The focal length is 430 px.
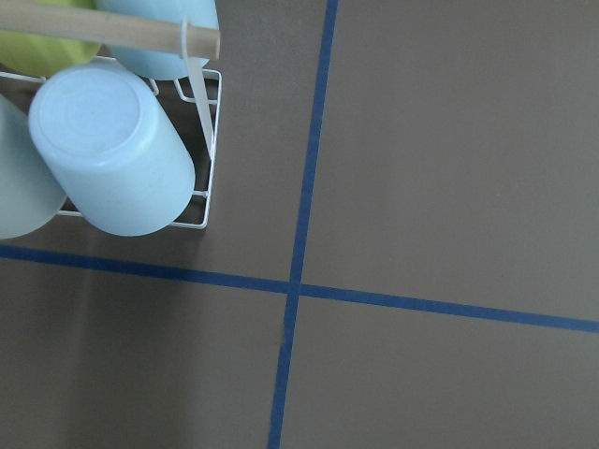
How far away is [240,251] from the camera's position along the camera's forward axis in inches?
13.93

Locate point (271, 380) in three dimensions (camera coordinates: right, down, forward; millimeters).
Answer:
(-23, 125, 344)

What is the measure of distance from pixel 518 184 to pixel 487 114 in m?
0.071

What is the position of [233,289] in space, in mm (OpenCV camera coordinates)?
(-54, 54, 349)

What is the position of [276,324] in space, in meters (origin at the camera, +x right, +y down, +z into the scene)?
(-0.019, 0.082, 0.350)

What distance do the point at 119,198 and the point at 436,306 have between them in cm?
27.0

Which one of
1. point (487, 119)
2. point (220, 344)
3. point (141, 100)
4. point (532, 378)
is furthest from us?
point (487, 119)

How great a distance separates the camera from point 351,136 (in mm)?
380

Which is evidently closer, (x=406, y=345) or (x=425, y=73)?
(x=406, y=345)

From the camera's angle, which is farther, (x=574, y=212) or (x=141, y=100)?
(x=574, y=212)

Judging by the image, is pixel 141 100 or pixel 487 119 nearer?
pixel 141 100

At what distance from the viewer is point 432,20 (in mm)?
407

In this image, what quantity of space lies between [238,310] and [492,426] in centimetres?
23.5

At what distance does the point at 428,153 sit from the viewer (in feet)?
1.273

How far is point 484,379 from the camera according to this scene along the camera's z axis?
367 millimetres

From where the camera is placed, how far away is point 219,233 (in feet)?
1.159

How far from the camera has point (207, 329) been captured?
0.342m

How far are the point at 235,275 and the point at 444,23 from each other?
0.303 meters

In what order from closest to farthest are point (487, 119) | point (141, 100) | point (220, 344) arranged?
point (141, 100) < point (220, 344) < point (487, 119)

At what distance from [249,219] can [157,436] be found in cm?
18.0

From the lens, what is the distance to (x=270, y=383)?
34.3 centimetres

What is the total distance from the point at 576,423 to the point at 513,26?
1.210ft

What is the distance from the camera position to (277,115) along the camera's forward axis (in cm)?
37.4
